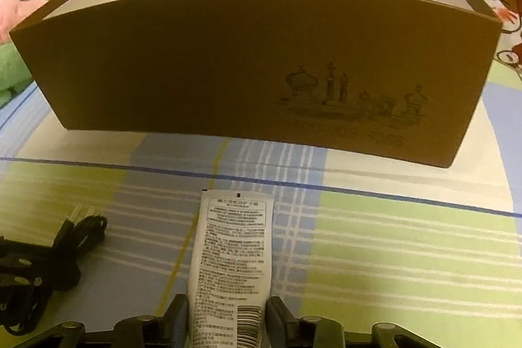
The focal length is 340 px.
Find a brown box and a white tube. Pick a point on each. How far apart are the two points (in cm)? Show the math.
Brown box: pixel (350, 41), depth ≈ 15.3 cm
White tube: pixel (229, 280), depth ≈ 14.8 cm
Offset in the image plane ≈ 13.8 cm
Depth offset = 15.3 - 14.8 = 0.5 cm
Distance = √(offset in the image plane² + depth offset²) = √(13.8² + 0.5²) = 13.8 cm
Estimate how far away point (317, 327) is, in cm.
9.1
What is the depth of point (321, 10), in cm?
14.3
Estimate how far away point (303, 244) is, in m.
0.19
